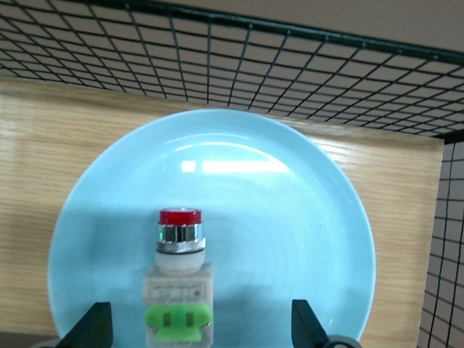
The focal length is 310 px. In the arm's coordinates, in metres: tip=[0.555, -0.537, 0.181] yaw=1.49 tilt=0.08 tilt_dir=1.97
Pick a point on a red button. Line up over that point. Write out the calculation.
Red button: at (178, 284)
Spot straight below the gripper: (203, 307)
Offset right in the picture ≈ -0.013 m
Offset up in the picture ≈ 0.014 m
Picture right, in the arm's axes = (cos(yaw), sin(yaw)) = (cos(1.49), sin(1.49)) = (0.081, 0.997)
Picture up, in the arm's axes = (-sin(yaw), cos(yaw)) = (-0.997, 0.081)
Move = offset right × picture right + offset up × picture up = -0.013 × (0.081, 0.997) + 0.014 × (-0.997, 0.081) = (-0.015, -0.012) m
New position = tip + move = (0.555, -0.537) + (-0.015, -0.012) = (0.540, -0.549) m
Distance to move = √((-0.015)² + (-0.012)²) = 0.019 m
Lined up before the move (within 0.02 m)? 0.019 < 0.02, so yes
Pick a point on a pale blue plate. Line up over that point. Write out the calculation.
Pale blue plate: at (300, 229)
Spot straight below the gripper: (203, 307)
Offset right in the picture ≈ 0.062 m
Offset up in the picture ≈ 0.036 m
Picture right, in the arm's axes = (cos(yaw), sin(yaw)) = (cos(1.49), sin(1.49)) = (0.081, 0.997)
Picture up, in the arm's axes = (-sin(yaw), cos(yaw)) = (-0.997, 0.081)
Move = offset right × picture right + offset up × picture up = 0.062 × (0.081, 0.997) + 0.036 × (-0.997, 0.081) = (-0.031, 0.065) m
New position = tip + move = (0.555, -0.537) + (-0.031, 0.065) = (0.524, -0.472) m
Distance to move = √((-0.031)² + 0.065²) = 0.072 m
Lined up before the move (within 0.02 m)? 0.072 ≥ 0.02, so no
